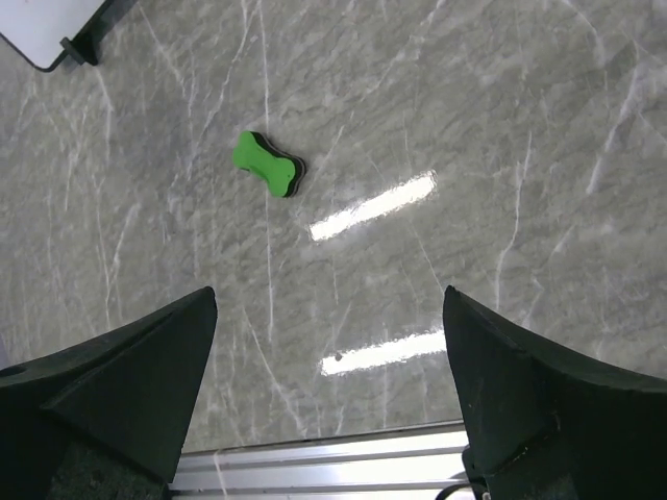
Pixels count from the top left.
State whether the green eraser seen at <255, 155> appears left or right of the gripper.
Easy: left.
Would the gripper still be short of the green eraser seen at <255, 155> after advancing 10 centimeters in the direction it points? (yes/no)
yes
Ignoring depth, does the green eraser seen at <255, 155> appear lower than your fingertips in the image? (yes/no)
No.
